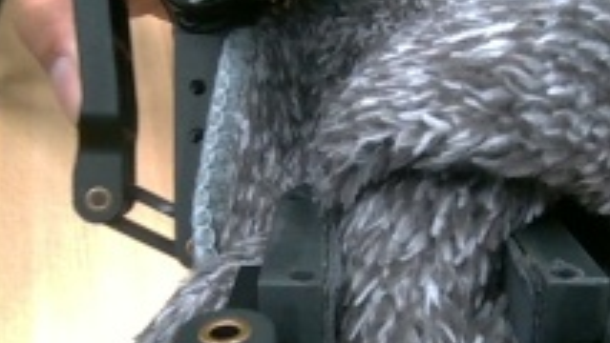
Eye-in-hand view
Which is further off, the spot at (101, 127) or the spot at (227, 252)?
Answer: spot at (101, 127)
distance camera the spot at (239, 7)
Report lengths in inches. Digits only.
Answer: 5.1
What depth does the camera see the spot at (221, 332) at in inches? Digits only.
Answer: 2.7
Of the spot at (496, 1) and the spot at (264, 101), which is a longer way from the camera?
Answer: spot at (264, 101)
What's the depth of the spot at (233, 341) in this frame in inches? Digits only.
Answer: 2.6
How far apart are the spot at (239, 7) and the spot at (227, 252) in real space, point to point in inches? Digits only.
Answer: 2.2
Could you work out the distance between the spot at (233, 341) and the spot at (101, 127) in inches? Digits only.
Answer: 2.8
Give me the direct distance from the spot at (496, 1) to the spot at (221, 332). Report lengths in inches. Digits only.
Answer: 2.2
